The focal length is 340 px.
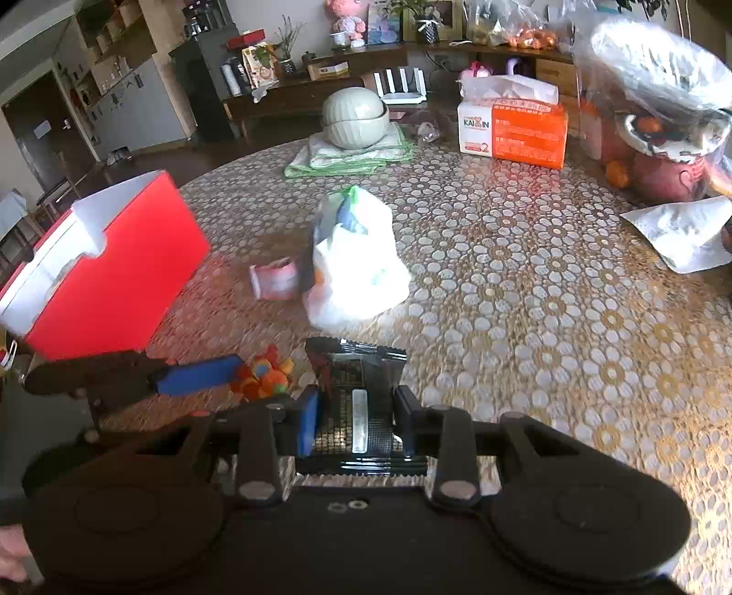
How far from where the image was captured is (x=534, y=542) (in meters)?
0.039

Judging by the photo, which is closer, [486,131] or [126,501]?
[126,501]

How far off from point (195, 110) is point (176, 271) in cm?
259.2

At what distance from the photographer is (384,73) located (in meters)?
1.407

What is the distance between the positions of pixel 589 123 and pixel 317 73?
5.471ft

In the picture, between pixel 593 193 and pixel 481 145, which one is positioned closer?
pixel 593 193

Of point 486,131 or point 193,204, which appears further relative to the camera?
point 193,204

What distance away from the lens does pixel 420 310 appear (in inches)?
9.19

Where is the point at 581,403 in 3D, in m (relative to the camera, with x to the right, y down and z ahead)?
(0.130, 0.053, 0.164)

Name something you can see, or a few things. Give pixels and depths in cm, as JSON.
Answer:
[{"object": "orange tissue pack", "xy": [513, 133], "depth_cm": 31.0}, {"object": "white plastic bag", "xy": [357, 270], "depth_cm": 21.2}, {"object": "toy", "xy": [263, 378], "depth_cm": 18.3}, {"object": "black foil snack packet", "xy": [355, 389], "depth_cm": 12.3}, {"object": "red open box", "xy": [115, 284], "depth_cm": 23.3}, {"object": "small pink packet", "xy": [275, 282], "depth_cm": 25.6}]

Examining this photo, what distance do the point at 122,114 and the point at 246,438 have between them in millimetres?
4140

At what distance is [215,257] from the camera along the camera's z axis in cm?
33.2

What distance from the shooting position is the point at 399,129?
1.384ft

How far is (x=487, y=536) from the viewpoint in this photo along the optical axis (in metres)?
0.044

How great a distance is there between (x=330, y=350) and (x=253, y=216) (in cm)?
28.9

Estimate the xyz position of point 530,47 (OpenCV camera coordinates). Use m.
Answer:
(0.698, -1.085, 0.944)

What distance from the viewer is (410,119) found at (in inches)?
16.32

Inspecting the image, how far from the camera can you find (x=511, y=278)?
0.770ft
